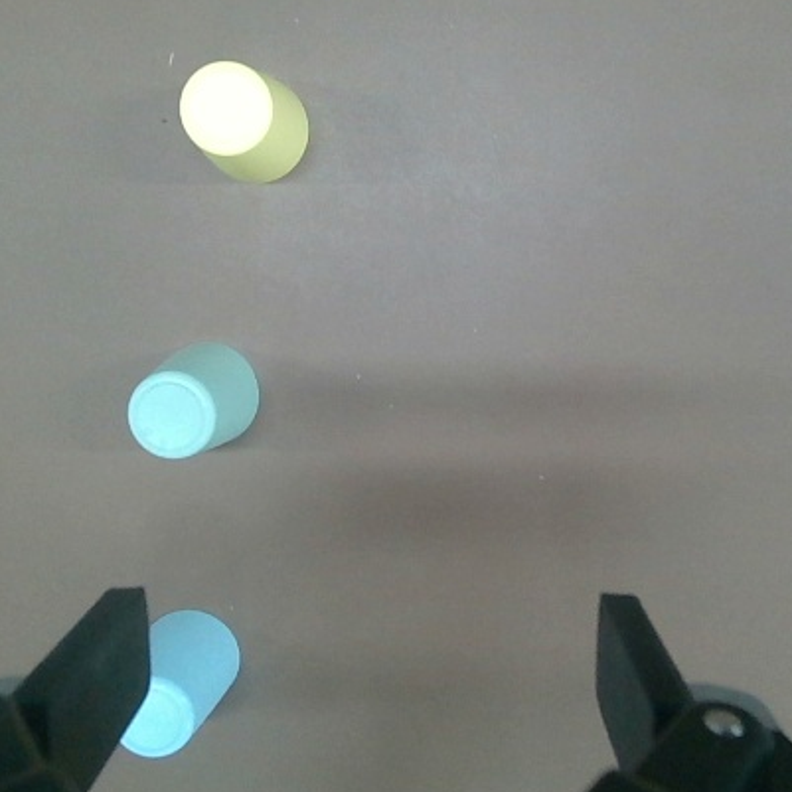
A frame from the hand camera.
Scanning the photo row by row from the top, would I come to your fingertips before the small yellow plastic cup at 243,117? no
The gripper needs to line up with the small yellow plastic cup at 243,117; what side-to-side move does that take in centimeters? 10.0 cm left
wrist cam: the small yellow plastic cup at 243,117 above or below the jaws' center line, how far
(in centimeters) 15.4 cm up
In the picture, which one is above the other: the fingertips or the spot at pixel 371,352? the spot at pixel 371,352
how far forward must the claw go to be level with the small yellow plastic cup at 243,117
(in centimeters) 31.8 cm
